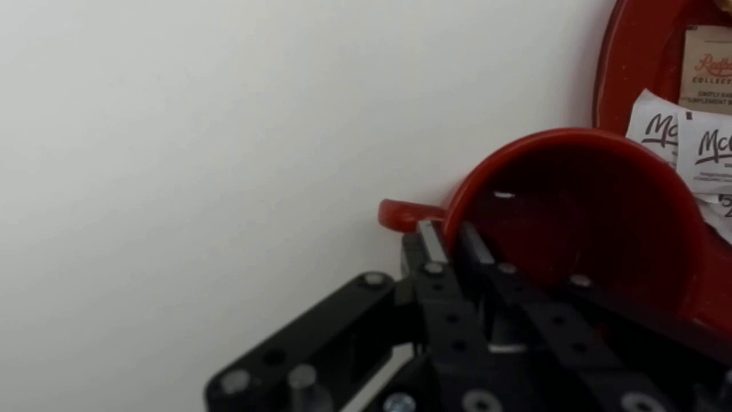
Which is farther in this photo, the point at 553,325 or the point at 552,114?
the point at 552,114

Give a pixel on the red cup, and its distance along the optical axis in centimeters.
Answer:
[589, 223], 20.7 centimeters

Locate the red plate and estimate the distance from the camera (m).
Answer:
[625, 71], 0.206 m

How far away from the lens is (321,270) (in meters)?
0.232

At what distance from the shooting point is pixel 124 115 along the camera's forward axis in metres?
0.224

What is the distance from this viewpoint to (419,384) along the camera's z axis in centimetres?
8.6

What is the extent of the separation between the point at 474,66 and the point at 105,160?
20.4 cm

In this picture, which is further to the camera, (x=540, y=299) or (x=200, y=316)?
(x=200, y=316)

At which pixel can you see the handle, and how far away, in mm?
(408, 215), 190 mm

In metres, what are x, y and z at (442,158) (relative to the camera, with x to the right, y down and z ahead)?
(0.042, -0.026, 0.228)

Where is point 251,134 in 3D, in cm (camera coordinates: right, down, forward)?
(-6.1, -3.9, 22.5)

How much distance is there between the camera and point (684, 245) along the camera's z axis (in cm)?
15.6

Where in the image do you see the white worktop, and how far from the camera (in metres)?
(229, 142), 0.226 metres

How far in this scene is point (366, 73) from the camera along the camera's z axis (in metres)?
0.224

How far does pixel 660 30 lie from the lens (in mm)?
209

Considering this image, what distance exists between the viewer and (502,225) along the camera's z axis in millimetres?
223

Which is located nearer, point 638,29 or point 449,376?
point 449,376

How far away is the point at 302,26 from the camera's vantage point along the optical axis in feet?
0.727

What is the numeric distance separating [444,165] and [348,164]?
0.052 meters

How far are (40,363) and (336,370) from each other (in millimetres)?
227

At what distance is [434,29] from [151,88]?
0.153 metres
